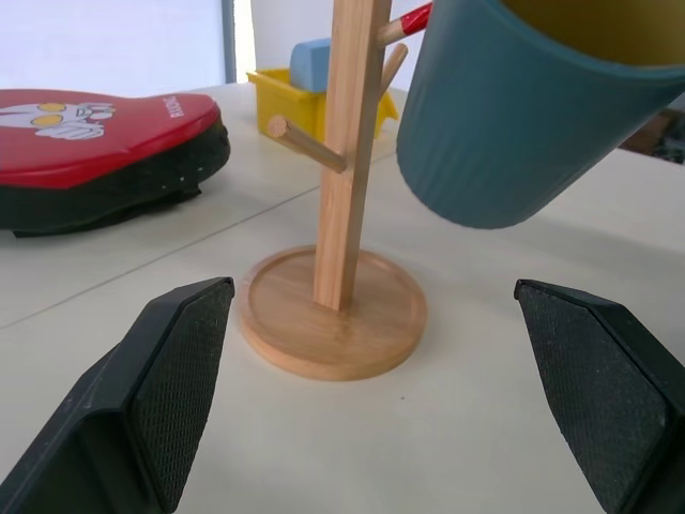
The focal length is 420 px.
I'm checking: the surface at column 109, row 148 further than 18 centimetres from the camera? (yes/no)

yes

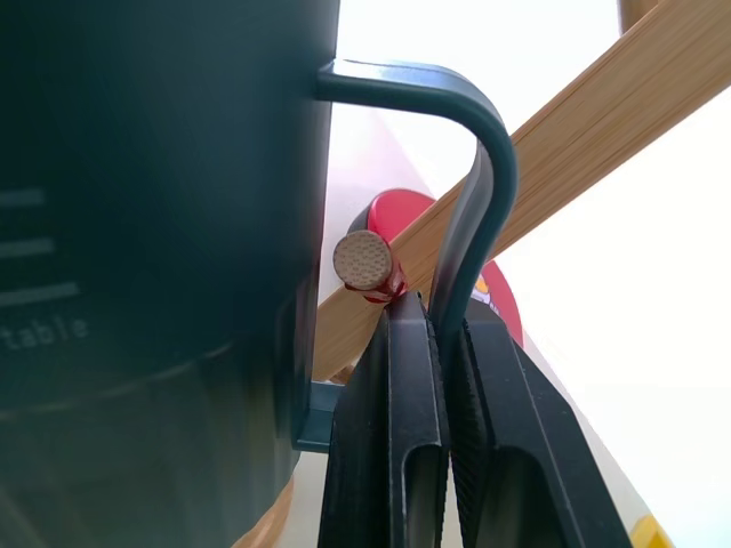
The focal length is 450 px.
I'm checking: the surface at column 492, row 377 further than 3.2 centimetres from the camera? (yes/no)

yes

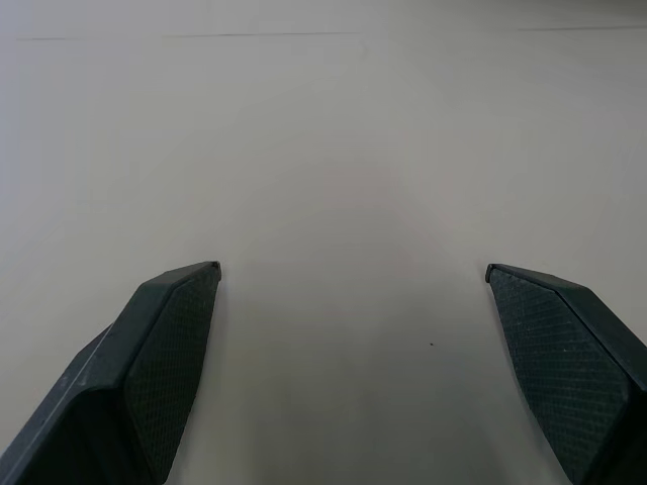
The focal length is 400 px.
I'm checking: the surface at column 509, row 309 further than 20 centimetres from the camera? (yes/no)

no

